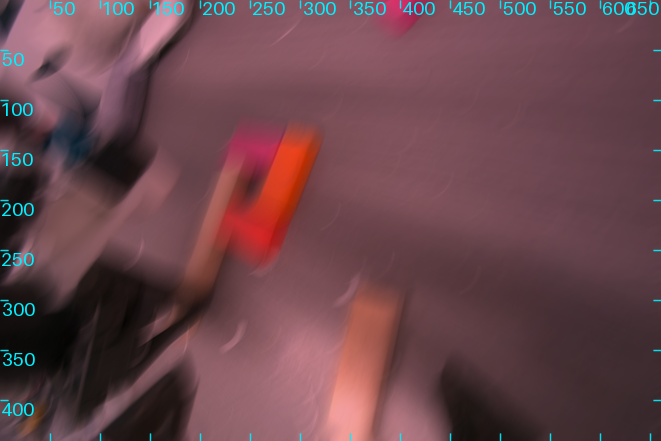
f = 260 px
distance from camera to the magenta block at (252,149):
225 millimetres
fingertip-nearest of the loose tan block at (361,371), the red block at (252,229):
the loose tan block
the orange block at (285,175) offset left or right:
26 millimetres left
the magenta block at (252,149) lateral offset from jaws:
58 millimetres left
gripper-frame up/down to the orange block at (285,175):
31 millimetres up
